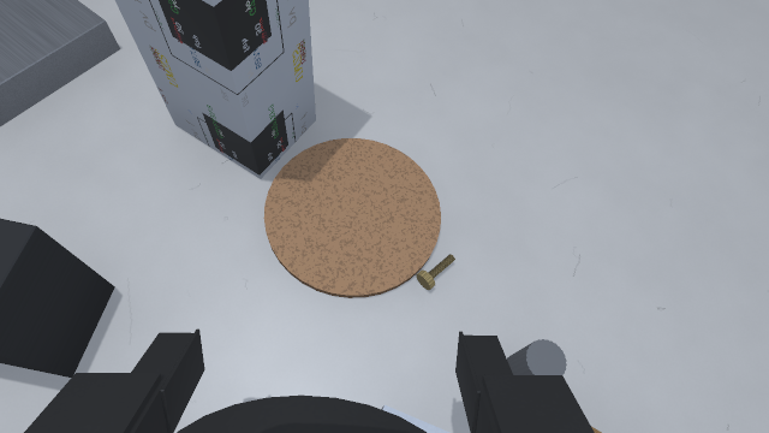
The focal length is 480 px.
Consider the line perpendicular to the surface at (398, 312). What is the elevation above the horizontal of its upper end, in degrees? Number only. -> 90
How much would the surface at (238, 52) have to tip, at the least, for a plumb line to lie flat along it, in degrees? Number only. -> 0
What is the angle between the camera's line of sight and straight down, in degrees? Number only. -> 27
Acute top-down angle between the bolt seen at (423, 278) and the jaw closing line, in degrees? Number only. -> 42
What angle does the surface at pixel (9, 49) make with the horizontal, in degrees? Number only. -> 0
